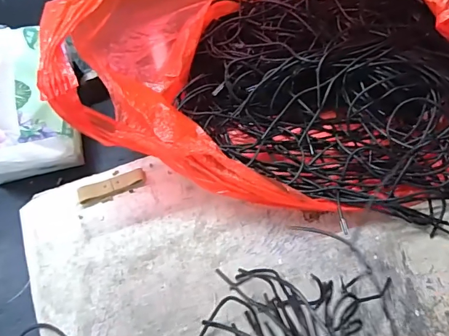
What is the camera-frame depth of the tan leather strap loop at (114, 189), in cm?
38.9
